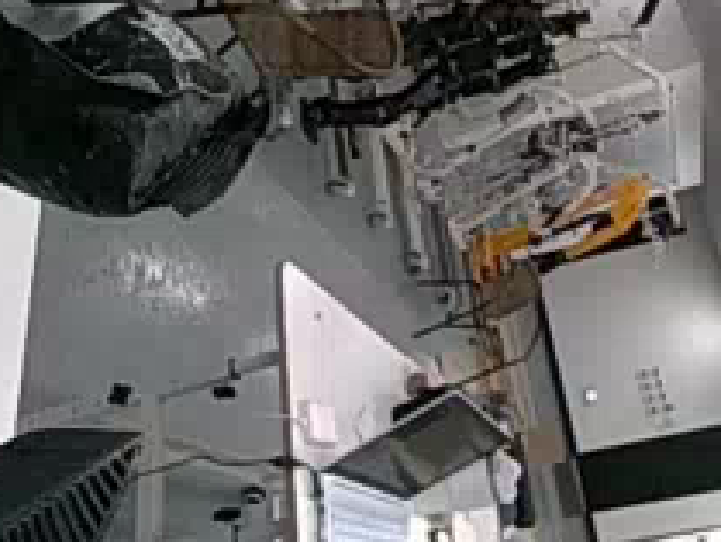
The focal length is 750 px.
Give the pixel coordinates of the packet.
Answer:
[15, 112]

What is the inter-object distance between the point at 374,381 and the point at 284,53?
1148 millimetres

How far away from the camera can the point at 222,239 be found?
261.3 cm

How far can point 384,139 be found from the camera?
4.719 meters

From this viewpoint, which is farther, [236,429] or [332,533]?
[236,429]

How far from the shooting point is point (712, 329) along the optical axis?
7.893 m

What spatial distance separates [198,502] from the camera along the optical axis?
2.118 metres

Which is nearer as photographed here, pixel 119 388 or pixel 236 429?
pixel 119 388

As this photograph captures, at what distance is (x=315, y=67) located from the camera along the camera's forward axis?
2172 millimetres

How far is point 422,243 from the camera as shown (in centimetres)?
493.9

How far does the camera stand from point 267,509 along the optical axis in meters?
2.313

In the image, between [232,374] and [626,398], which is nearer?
[232,374]

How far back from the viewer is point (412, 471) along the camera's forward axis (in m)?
1.284

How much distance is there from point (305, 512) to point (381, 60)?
149.8 cm

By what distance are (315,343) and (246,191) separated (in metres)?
1.701

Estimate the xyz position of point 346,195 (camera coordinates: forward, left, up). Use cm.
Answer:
(387.1, 6.4, 39.7)

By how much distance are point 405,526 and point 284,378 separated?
1.406ft

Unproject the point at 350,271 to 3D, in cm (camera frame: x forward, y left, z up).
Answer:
(369.0, 4.3, 0.6)
